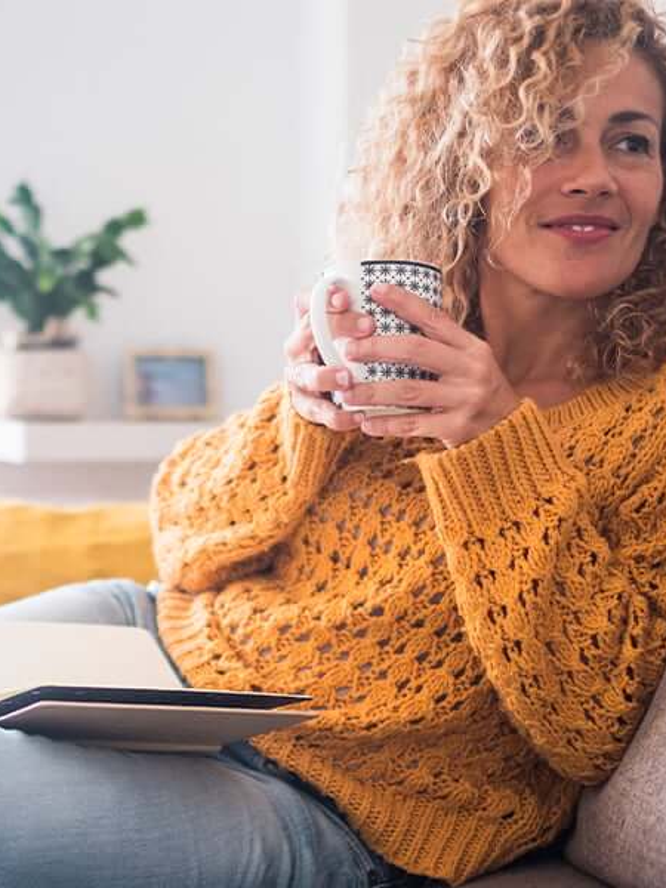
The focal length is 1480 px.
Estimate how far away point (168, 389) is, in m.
3.107
